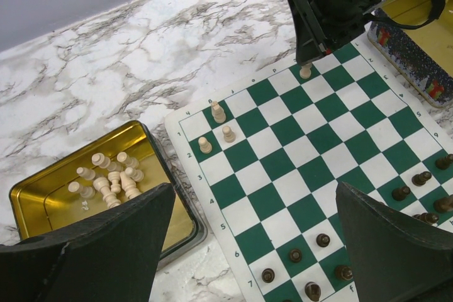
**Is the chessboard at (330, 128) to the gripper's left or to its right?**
right

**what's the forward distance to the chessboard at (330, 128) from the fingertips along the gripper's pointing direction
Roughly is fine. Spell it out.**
nineteen centimetres

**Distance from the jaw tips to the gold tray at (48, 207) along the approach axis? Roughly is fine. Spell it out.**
ten centimetres

